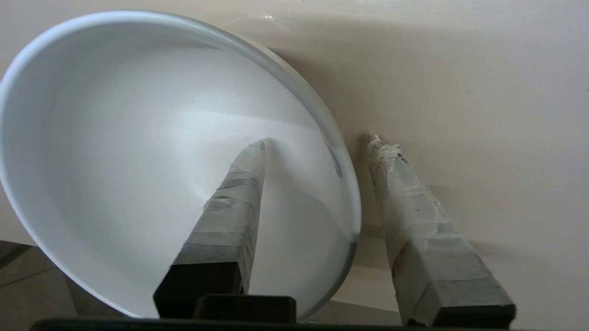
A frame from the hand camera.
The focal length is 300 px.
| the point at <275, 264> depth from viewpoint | 16.7 cm |
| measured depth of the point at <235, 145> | 16.7 cm |
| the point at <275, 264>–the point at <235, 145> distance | 7.1 cm |
